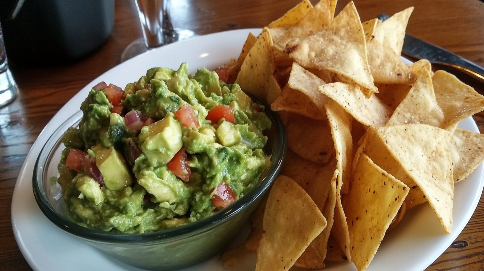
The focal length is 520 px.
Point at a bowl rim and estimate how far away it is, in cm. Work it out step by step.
Position in the image: (160, 233)
Edge pixels: (40, 206), (274, 179)
Apparent span = √((274 - 40)² + (206 - 179)²) = 236 px
Actual span ≈ 11.6 cm
Depth = focal length · actual span / apparent span = 520 · 11.6 / 236 = 25.6 cm
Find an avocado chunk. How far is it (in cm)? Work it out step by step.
Position in the image: (161, 139)
Edge pixels: (148, 162), (174, 116)
Apparent span = √((174 - 148)² + (162 - 116)²) = 53 px
Actual span ≈ 2.4 cm
Depth = focal length · actual span / apparent span = 520 · 2.4 / 53 = 23.5 cm
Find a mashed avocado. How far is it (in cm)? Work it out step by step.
Position in the image: (162, 152)
Edge pixels: (60, 184), (266, 117)
Apparent span = √((266 - 60)² + (184 - 117)²) = 217 px
Actual span ≈ 10.5 cm
Depth = focal length · actual span / apparent span = 520 · 10.5 / 217 = 25.2 cm
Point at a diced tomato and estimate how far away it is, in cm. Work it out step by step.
Position in the image: (180, 165)
Edge pixels: (177, 152), (184, 182)
Apparent span = √((184 - 177)² + (182 - 152)²) = 31 px
Actual span ≈ 1.4 cm
Depth = focal length · actual span / apparent span = 520 · 1.4 / 31 = 23.5 cm
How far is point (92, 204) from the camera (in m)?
0.25
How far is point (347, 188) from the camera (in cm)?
27.6
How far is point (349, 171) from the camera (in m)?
0.28
